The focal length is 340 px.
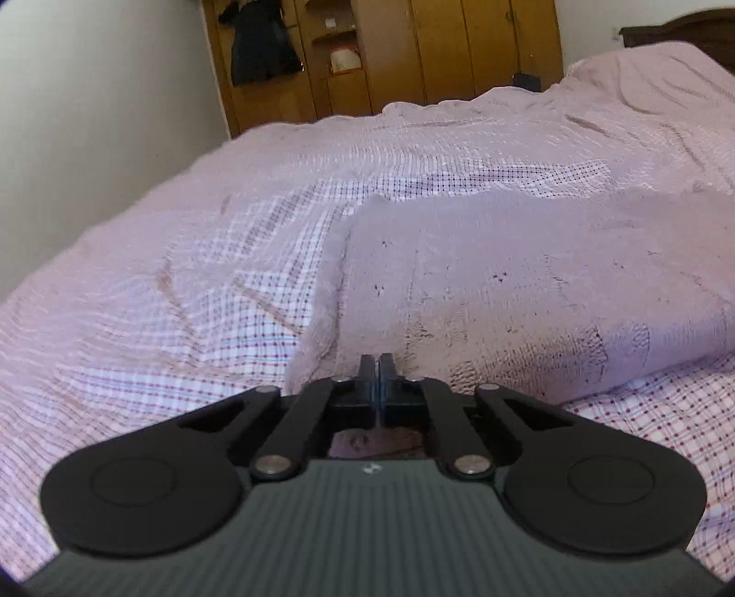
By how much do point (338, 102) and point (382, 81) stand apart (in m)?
0.496

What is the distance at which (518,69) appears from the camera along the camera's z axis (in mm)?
2343

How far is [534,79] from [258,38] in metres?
2.714

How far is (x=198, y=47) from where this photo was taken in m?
2.616

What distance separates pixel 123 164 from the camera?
6.244 ft

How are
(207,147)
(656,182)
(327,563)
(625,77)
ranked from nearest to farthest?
(327,563), (656,182), (625,77), (207,147)

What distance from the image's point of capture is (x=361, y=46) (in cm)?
236.2

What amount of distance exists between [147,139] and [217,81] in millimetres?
1478

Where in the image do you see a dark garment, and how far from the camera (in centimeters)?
(262,46), 272.9 centimeters

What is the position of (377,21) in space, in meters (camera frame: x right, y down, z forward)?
(0.036, -2.241, 2.212)

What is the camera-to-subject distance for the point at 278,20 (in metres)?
2.627

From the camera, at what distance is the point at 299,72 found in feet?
9.922

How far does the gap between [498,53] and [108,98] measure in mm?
3135

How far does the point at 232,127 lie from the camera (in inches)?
134.43

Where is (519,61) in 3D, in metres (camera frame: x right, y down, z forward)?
(1.283, -1.997, 2.299)

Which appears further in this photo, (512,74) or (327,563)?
(512,74)

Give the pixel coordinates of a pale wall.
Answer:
[92,92]

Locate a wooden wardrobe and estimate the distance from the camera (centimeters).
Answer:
(414, 51), 234.7 centimeters

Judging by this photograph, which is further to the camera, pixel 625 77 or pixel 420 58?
pixel 420 58

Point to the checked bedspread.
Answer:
(184, 276)

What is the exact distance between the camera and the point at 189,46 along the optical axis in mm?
2458
